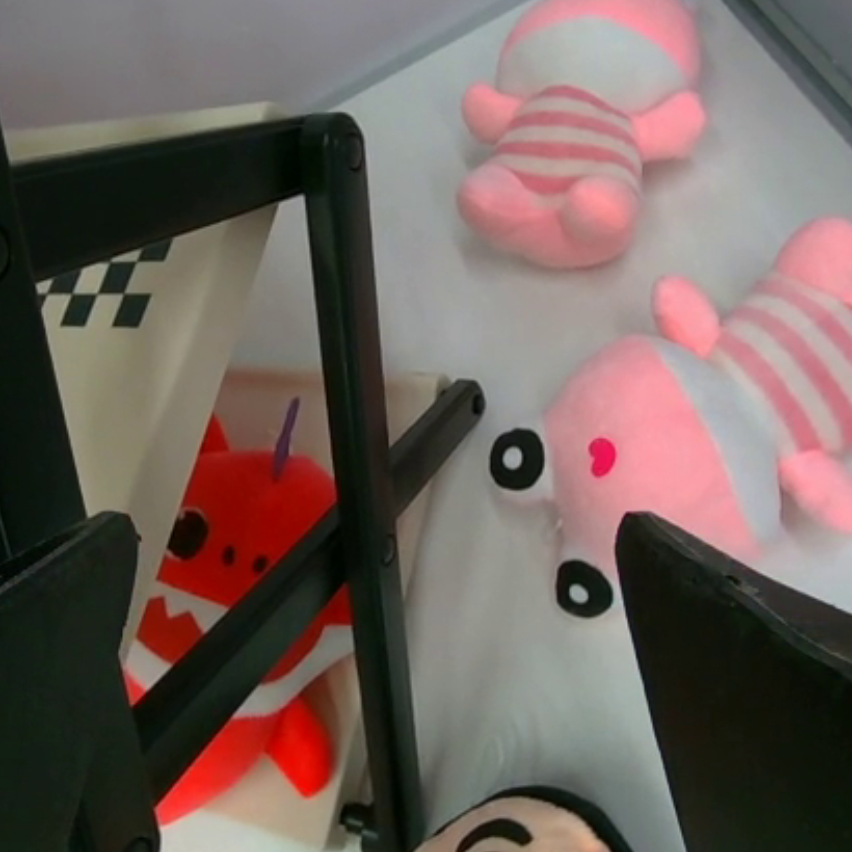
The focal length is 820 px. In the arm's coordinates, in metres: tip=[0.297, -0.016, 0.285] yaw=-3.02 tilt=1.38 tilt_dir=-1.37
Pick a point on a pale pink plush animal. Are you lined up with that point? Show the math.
Pale pink plush animal: at (701, 420)
Going straight down, the gripper lands at: (602, 718)
Offset right in the picture ≈ 0.063 m
Offset up in the picture ≈ 0.099 m
Picture right, in the arm's axes = (cos(yaw), sin(yaw)) = (cos(-3.02), sin(-3.02)) = (-0.993, -0.121)
Picture up, in the arm's axes = (-sin(yaw), cos(yaw)) = (0.121, -0.993)
Move = offset right × picture right + offset up × picture up = 0.063 × (-0.993, -0.121) + 0.099 × (0.121, -0.993) = (-0.051, -0.106) m
Target = tip + move = (0.297, -0.016) + (-0.051, -0.106) = (0.246, -0.122) m
Length of the move = √((-0.051)² + (-0.106)²) = 0.118 m
Lined up (within 0.02 m)? 0.118 ≥ 0.02, so no
